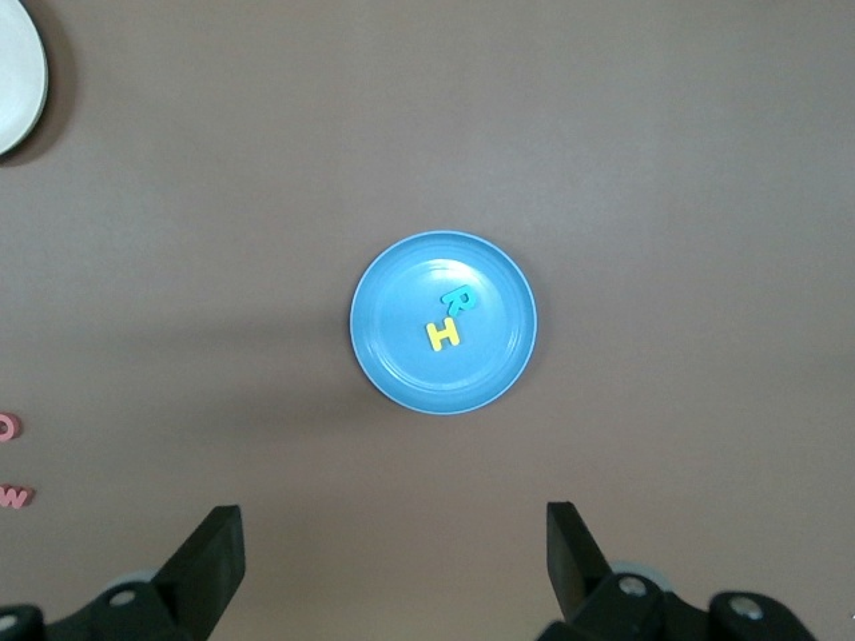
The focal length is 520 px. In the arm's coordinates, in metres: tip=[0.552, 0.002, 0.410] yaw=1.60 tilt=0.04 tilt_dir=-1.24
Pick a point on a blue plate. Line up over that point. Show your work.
Blue plate: at (444, 314)
Where the gripper would land: (431, 330)
Offset right in the picture ~ 0.014 m
Offset up in the picture ~ 0.017 m
Picture right, in the arm's axes = (cos(yaw), sin(yaw)) = (cos(1.60), sin(1.60)) = (-0.029, 1.000)
Picture up, in the arm's axes = (-sin(yaw), cos(yaw)) = (-1.000, -0.029)
Move = offset right * picture right + offset up * picture up = 0.014 * (-0.029, 1.000) + 0.017 * (-1.000, -0.029) = (-0.017, 0.014) m
Target = tip + move = (0.552, 0.002) + (-0.017, 0.014) = (0.535, 0.016) m
Length of the move = sqrt((-0.017)**2 + 0.014**2) = 0.022 m
Lined up before moving (within 0.02 m)? 0.022 >= 0.02, so no
